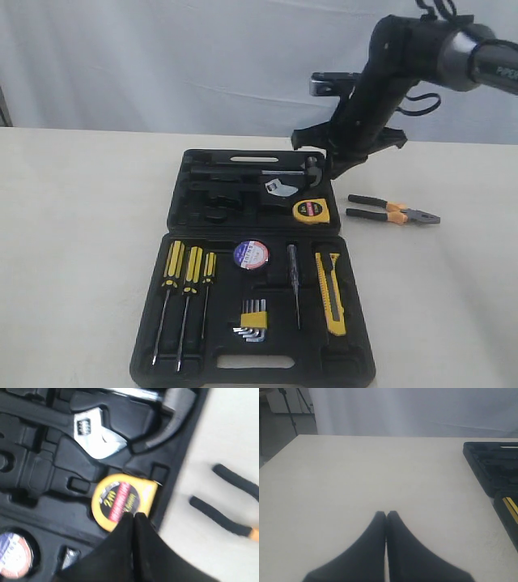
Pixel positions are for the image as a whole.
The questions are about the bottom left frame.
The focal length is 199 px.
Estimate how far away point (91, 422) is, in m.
0.20
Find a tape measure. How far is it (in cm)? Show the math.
Location: (118, 499)
Edge pixels: (94, 494), (149, 512)
Apparent size = sqrt((149 - 94)^2 + (512 - 494)^2) = 58 px
Actual size: about 5.7 cm
Distance from the camera = focal length * actual size / apparent size = 199 * 5.7 / 58 = 19.6 cm
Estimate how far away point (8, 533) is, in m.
0.21
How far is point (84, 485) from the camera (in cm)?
22.5
